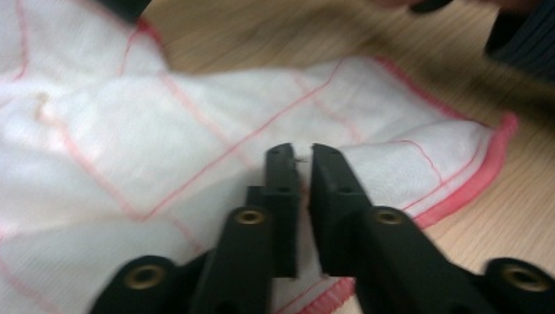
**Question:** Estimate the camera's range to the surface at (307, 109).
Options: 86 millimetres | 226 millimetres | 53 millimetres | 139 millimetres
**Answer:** 139 millimetres

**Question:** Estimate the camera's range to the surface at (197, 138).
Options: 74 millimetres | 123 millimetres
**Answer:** 123 millimetres

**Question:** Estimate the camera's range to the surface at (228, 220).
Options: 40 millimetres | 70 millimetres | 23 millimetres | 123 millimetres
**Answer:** 70 millimetres

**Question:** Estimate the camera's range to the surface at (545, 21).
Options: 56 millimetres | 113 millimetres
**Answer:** 113 millimetres

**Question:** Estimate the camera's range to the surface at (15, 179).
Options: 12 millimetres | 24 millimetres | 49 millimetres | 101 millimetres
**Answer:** 101 millimetres

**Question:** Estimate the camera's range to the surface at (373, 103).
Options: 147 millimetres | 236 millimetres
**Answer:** 147 millimetres

